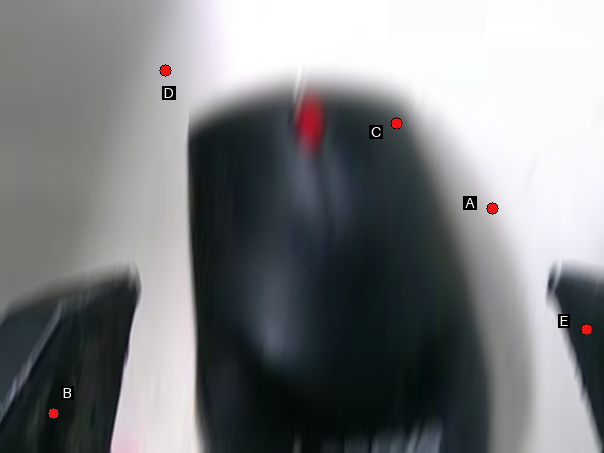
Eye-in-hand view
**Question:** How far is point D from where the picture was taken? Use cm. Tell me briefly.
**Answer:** Looks like 20.4 cm.

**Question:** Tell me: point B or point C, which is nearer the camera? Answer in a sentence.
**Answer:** The closer one is point B.

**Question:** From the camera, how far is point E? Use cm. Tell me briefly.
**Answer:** Depth: 9.0 cm.

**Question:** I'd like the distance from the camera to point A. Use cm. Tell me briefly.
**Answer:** About 16.6 cm from the camera.

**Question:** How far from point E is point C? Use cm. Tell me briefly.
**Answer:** Close to 8.1 cm.

